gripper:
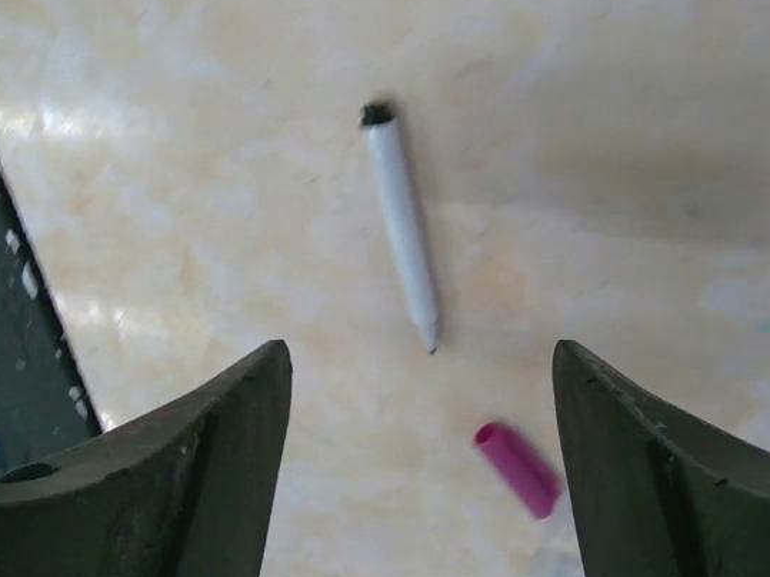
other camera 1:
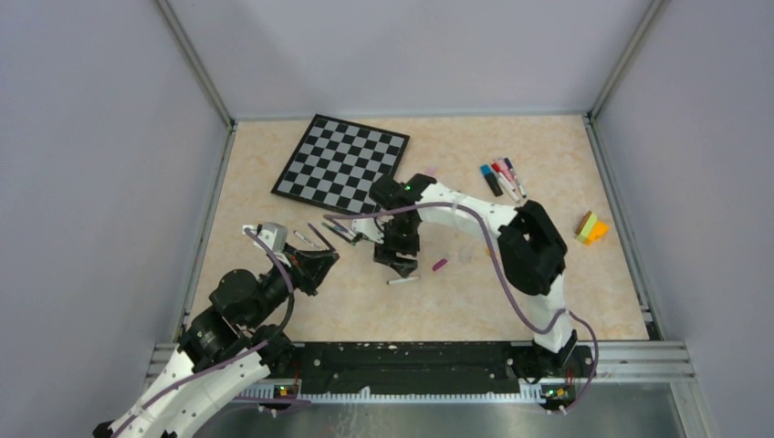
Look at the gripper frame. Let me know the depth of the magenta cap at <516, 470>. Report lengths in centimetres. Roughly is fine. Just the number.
22

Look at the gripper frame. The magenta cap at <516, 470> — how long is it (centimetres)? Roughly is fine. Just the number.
4

